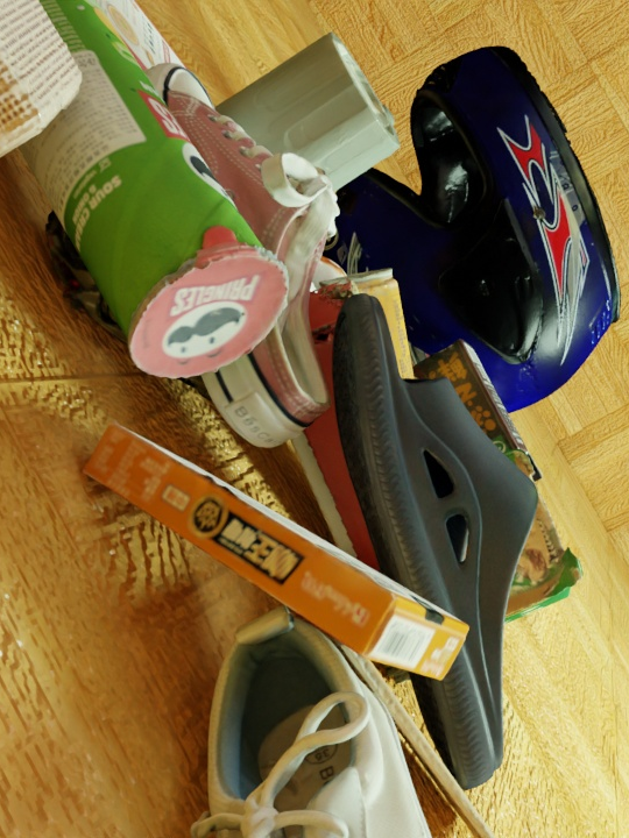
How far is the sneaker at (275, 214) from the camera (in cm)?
54.2
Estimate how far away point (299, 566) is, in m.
0.411
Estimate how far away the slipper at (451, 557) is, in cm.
55.9
